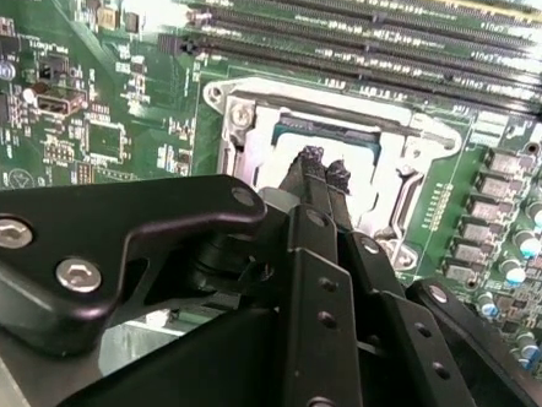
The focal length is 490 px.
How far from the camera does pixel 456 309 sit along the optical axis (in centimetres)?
11.6

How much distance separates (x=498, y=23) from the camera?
0.556 ft

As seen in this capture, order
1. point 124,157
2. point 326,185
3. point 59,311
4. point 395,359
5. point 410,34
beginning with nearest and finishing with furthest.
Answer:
point 59,311
point 395,359
point 326,185
point 410,34
point 124,157

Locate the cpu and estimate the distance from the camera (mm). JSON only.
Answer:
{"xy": [341, 137], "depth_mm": 190}

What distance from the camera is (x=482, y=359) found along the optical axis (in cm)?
10.0

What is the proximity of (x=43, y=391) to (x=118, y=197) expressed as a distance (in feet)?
0.12

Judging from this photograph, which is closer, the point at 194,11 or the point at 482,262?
the point at 194,11

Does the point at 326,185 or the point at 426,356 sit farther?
the point at 326,185

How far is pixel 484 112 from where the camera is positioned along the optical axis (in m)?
0.18

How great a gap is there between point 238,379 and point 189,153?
0.15 metres

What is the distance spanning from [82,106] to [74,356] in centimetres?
15.5

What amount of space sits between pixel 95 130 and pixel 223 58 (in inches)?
2.56

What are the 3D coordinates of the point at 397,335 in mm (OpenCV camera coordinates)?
(23, 24, 88)

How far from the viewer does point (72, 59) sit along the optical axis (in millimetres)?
196

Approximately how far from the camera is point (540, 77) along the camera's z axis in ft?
0.57

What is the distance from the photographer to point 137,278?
9.4 centimetres

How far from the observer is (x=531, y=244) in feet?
0.65

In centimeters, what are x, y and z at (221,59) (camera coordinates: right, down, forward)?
(-1.9, -5.5, 18.8)
